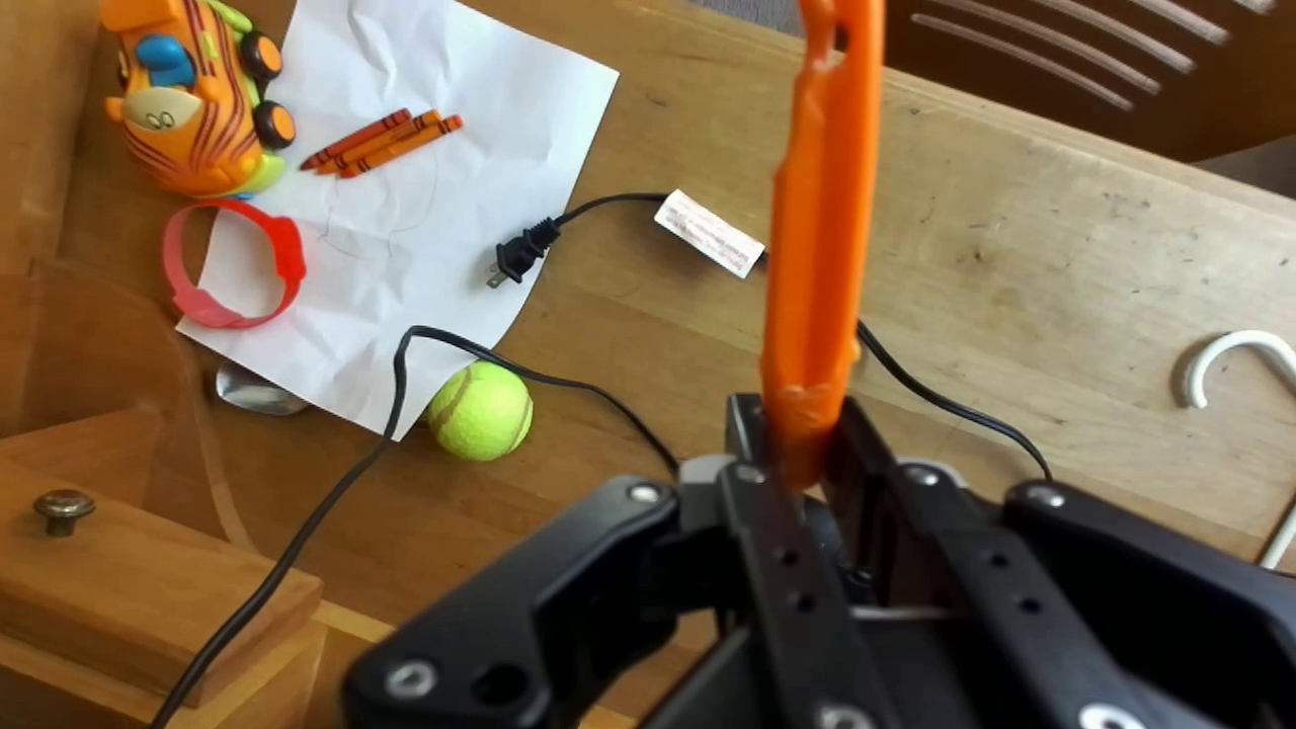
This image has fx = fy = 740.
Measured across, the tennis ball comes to sixty-one millimetres.
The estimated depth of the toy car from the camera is four hundred forty millimetres.
